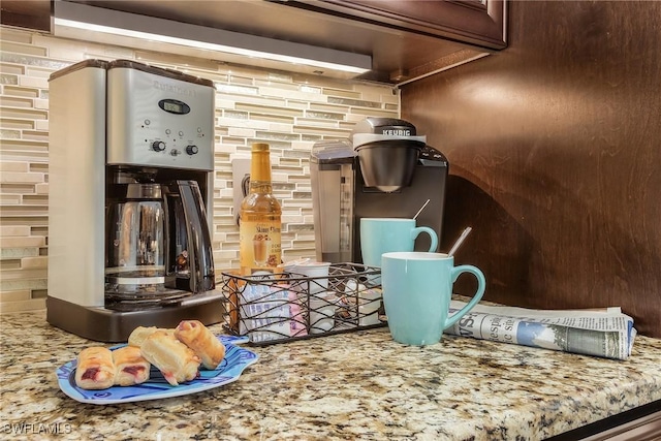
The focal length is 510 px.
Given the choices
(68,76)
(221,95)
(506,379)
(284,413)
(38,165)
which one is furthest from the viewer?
(221,95)

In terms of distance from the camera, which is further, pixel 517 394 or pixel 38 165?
pixel 38 165

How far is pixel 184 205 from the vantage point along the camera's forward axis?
0.77 meters

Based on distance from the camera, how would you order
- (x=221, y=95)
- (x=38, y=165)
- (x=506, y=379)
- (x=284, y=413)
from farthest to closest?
(x=221, y=95) > (x=38, y=165) > (x=506, y=379) > (x=284, y=413)

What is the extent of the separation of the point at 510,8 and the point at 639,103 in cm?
33

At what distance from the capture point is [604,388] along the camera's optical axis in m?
0.56

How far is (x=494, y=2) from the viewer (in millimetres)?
971

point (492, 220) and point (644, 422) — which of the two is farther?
point (492, 220)

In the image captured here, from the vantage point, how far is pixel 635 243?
78 cm

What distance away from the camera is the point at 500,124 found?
1.01 m

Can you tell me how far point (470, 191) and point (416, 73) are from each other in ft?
1.08

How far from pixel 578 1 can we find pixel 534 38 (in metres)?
0.09

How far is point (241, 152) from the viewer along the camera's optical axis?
1103 millimetres

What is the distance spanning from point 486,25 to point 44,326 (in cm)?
93

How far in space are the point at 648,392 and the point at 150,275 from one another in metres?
0.68

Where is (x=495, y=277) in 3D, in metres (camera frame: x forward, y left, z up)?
(1.02, -0.33, -0.11)

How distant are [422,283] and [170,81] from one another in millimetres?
464

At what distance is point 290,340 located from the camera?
28.6 inches

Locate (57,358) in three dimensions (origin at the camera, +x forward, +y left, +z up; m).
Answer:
(0.64, 0.34, -0.17)

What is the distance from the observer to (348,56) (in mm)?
1116

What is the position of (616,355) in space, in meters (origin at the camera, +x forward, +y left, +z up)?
(0.65, -0.36, -0.17)

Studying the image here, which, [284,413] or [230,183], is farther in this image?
[230,183]

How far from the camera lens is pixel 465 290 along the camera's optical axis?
3.58 feet
